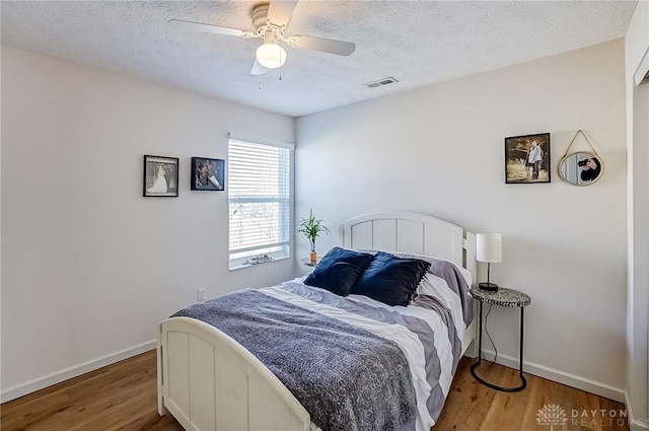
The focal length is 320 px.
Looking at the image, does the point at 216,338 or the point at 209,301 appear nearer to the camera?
the point at 216,338

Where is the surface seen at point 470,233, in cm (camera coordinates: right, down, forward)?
(129, 16, 282)

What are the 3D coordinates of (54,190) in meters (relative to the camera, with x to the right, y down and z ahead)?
(-2.10, -0.20, 2.47)

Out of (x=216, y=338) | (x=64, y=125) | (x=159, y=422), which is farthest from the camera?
(x=64, y=125)

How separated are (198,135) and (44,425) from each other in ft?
8.53

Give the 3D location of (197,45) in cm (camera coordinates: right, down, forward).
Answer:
(-91, -122, 228)

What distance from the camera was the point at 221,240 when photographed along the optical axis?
3613mm

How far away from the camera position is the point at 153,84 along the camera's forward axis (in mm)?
3002

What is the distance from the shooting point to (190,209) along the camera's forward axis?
11.0 feet

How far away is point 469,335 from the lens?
270cm

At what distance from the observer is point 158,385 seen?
2.12 metres

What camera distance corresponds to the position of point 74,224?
2.58 m

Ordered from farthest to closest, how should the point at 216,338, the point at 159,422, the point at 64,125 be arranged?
the point at 64,125
the point at 159,422
the point at 216,338

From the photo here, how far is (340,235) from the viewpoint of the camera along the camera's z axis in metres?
3.76

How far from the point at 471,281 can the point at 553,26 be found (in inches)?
76.6

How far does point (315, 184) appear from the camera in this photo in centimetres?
415

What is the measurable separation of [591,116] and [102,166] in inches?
153

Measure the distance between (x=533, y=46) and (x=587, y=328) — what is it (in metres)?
2.13

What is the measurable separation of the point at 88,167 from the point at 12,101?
619 millimetres

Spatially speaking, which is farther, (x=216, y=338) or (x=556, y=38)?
(x=556, y=38)

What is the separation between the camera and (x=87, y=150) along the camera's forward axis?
2629mm

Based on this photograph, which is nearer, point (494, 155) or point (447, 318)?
point (447, 318)

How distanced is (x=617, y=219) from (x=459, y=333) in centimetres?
138
